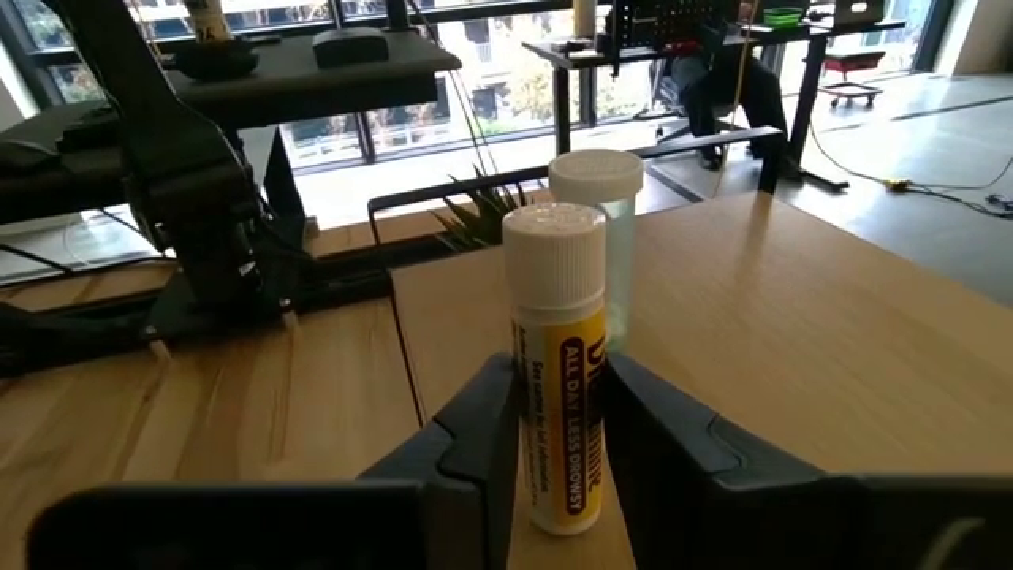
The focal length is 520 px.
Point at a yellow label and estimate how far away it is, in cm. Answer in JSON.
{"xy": [557, 349], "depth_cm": 9.2}
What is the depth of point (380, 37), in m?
0.767
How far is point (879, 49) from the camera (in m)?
4.121
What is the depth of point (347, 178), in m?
3.289
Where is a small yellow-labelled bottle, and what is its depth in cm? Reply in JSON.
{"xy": [554, 231], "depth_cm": 8.6}
